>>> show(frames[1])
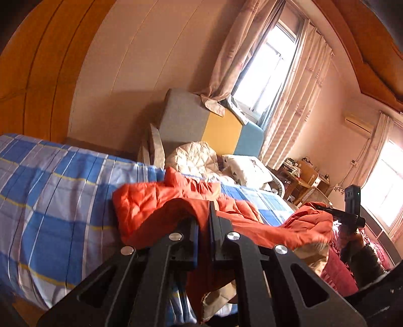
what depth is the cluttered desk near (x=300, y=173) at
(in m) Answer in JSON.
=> {"result_m": 2.10}
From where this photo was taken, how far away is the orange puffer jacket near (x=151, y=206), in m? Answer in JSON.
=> {"result_m": 0.32}
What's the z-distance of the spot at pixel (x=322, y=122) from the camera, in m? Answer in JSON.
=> {"result_m": 2.07}
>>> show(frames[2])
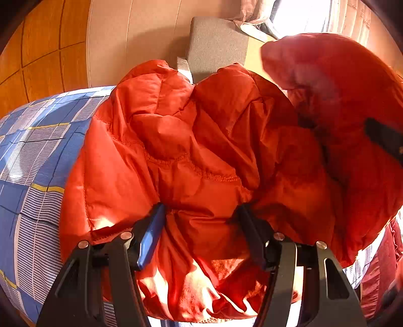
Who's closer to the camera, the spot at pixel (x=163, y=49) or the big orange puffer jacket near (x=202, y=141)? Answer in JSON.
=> {"result": "big orange puffer jacket near (x=202, y=141)"}
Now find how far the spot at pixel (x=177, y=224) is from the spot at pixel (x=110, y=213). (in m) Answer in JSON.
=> {"result_m": 0.05}
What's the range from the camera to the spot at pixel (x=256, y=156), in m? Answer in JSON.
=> {"result_m": 0.12}
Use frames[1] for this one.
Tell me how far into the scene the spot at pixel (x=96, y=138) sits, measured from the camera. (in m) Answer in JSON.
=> {"result_m": 1.30}
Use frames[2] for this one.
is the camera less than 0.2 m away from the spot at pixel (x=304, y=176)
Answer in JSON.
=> {"result": true}
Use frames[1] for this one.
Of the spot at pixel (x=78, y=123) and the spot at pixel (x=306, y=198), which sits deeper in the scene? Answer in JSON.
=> {"result": "spot at pixel (x=306, y=198)"}
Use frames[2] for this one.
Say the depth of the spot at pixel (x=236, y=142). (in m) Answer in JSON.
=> {"result_m": 0.13}
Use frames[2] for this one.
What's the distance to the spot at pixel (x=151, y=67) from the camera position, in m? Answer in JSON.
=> {"result_m": 0.17}
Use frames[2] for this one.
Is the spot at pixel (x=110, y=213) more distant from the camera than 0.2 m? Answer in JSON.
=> {"result": false}
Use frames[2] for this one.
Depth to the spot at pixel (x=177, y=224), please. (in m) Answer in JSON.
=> {"result_m": 0.11}
